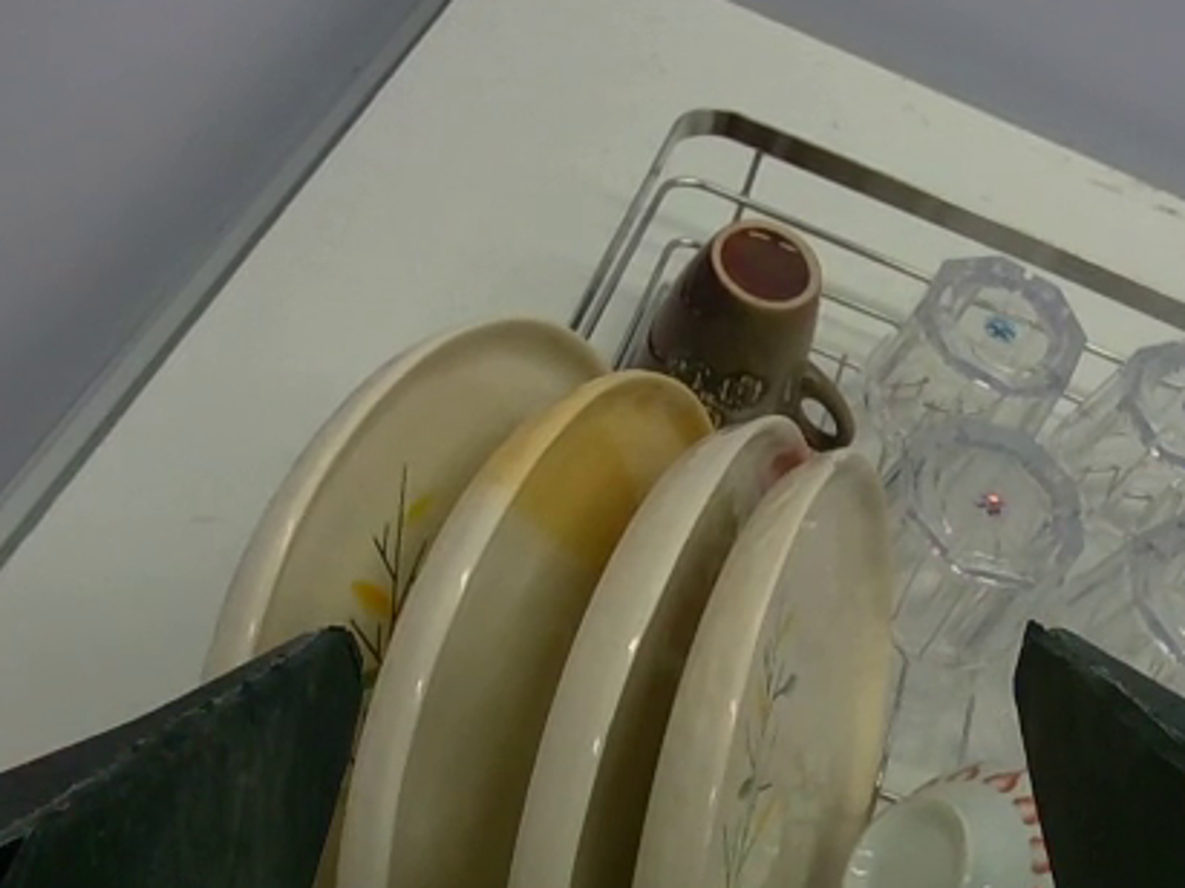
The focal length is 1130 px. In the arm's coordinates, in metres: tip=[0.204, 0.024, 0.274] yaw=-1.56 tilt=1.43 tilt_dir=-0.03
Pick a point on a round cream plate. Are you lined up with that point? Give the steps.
Round cream plate: pixel (589, 791)
Going straight down, the gripper lands at: (598, 862)
Error right in the picture: about -0.004 m
Error up in the picture: about 0.010 m
Picture right, in the arm's axes = (cos(yaw), sin(yaw)) = (cos(-1.56), sin(-1.56)) = (0.011, -1.000)
Picture up, in the arm's axes = (-sin(yaw), cos(yaw)) = (1.000, 0.011)
Move = error right * picture right + error up * picture up = -0.004 * (0.011, -1.000) + 0.010 * (1.000, 0.011) = (0.010, 0.004) m
Goal = tip + move = (0.204, 0.024) + (0.010, 0.004) = (0.214, 0.028) m
Distance to move = sqrt(0.010^2 + 0.004^2) = 0.011 m
Lined up (within 0.02 m)? 0.011 < 0.02, so yes
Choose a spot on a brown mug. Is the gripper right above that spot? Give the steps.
Brown mug: pixel (730, 330)
Going straight down, the gripper lands at: (598, 862)
Error right in the picture: about 0.046 m
Error up in the picture: about 0.217 m
Picture right, in the arm's axes = (cos(yaw), sin(yaw)) = (cos(-1.56), sin(-1.56)) = (0.011, -1.000)
Picture up, in the arm's axes = (-sin(yaw), cos(yaw)) = (1.000, 0.011)
Move = error right * picture right + error up * picture up = 0.046 * (0.011, -1.000) + 0.217 * (1.000, 0.011) = (0.218, -0.044) m
Goal = tip + move = (0.204, 0.024) + (0.218, -0.044) = (0.422, -0.020) m
Distance to move = sqrt(0.218^2 + (-0.044)^2) = 0.222 m
Lined up (within 0.02 m)? 0.222 >= 0.02, so no
